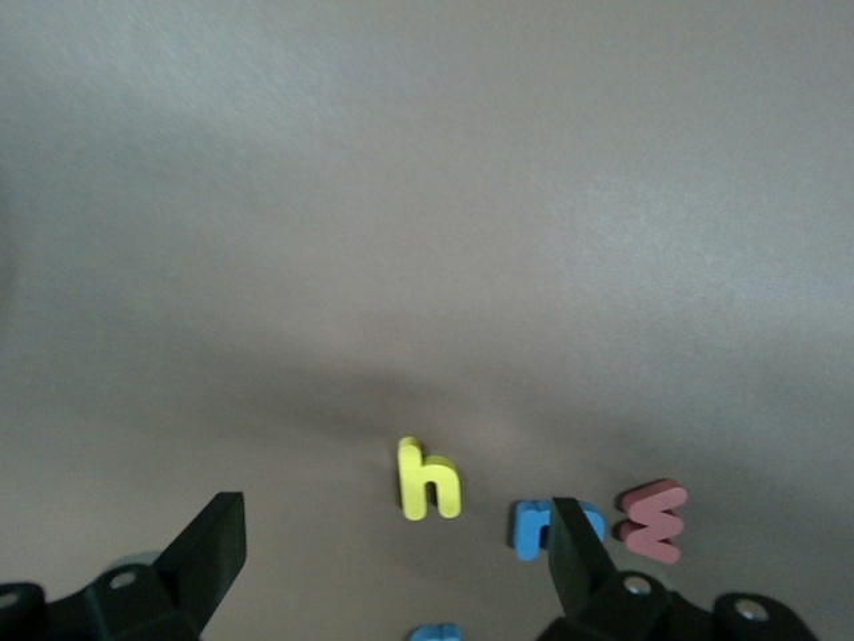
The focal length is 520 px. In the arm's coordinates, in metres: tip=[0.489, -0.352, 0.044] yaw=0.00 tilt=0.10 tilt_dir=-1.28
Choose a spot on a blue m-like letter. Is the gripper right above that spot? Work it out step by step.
Blue m-like letter: pixel (535, 524)
Where the gripper would land: (402, 462)
Error right in the image ≈ 0.055 m
Error up in the image ≈ -0.030 m
Image right, in the arm's axes = (cos(yaw), sin(yaw)) = (cos(0.00), sin(0.00)) = (1.000, 0.000)
Image up, in the arm's axes = (-sin(yaw), cos(yaw)) = (0.000, 1.000)
Move = error right × image right + error up × image up = 0.055 × (1.000, 0.000) + (-0.030) × (0.000, 1.000) = (0.055, -0.030) m
Goal = tip + move = (0.489, -0.352) + (0.055, -0.030) = (0.544, -0.382) m
Distance to move = √(0.055² + (-0.030)²) = 0.063 m
Lined up (within 0.02 m)? 0.063 ≥ 0.02, so no
